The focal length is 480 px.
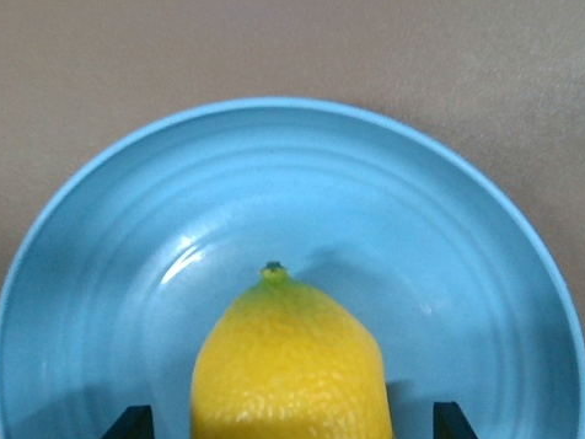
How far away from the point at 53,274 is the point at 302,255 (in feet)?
0.282

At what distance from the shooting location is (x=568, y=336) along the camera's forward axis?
0.455 ft

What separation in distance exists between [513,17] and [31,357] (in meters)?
0.203

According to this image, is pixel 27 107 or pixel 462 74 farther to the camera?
pixel 27 107

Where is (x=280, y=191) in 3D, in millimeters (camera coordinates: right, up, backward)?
(-4, 9, -163)

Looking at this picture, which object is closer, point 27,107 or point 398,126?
point 398,126

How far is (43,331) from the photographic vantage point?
171 mm

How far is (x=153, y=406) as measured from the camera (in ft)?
0.590

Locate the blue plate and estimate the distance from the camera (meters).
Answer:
(114,260), 0.173 meters

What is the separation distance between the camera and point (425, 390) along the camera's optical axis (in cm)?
16.4

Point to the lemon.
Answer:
(295, 413)

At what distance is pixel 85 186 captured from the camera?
160mm

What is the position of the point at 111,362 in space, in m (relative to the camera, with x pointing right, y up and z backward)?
(-0.067, -0.053, -0.178)

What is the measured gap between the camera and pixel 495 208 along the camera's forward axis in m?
0.139

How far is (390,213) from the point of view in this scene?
158 millimetres

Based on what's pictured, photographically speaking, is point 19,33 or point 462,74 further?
point 19,33

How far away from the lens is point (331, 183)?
15.9cm

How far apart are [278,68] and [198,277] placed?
8.0 centimetres
